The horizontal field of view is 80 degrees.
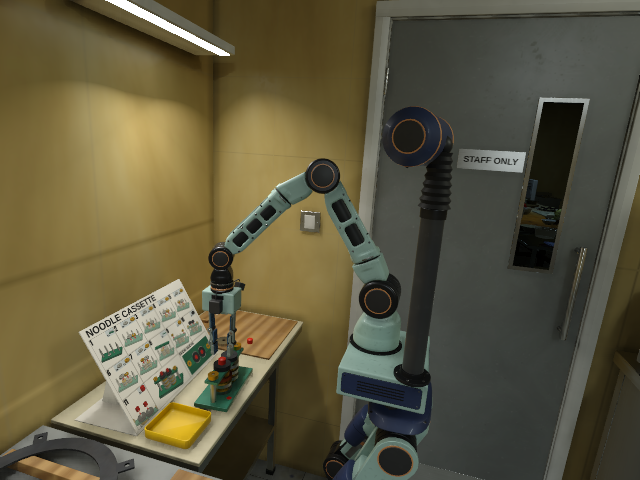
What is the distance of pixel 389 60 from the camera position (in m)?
1.357

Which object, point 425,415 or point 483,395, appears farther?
point 483,395

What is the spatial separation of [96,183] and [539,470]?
6.317 feet

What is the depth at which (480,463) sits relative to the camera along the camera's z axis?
1591mm

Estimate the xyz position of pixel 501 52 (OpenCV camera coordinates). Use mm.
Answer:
(606, -626, 1261)

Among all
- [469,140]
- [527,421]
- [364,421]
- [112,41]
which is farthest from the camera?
[527,421]

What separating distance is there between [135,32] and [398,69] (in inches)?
33.97

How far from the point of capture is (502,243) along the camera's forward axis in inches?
54.57

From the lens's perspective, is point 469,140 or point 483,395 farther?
point 483,395

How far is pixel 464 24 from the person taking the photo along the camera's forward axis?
127.2 centimetres

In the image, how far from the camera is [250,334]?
1.497 m

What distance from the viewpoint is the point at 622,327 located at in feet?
4.406

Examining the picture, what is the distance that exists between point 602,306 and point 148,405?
1.503 meters

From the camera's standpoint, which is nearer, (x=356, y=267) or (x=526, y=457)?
(x=356, y=267)

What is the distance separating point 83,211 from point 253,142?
72.6 centimetres

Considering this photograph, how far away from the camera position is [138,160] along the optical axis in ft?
3.945

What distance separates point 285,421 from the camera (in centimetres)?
181.6

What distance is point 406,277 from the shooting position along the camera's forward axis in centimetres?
150.8

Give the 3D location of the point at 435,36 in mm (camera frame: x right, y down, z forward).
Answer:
(398, -701, 1303)

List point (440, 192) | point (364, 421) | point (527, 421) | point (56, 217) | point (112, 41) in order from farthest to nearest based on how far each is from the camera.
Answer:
point (527, 421) > point (364, 421) > point (112, 41) > point (56, 217) > point (440, 192)

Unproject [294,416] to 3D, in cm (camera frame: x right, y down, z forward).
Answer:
(-12.1, 83.9, 179.7)

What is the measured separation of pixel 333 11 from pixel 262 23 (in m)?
0.280

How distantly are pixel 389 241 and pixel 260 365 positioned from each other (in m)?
0.671
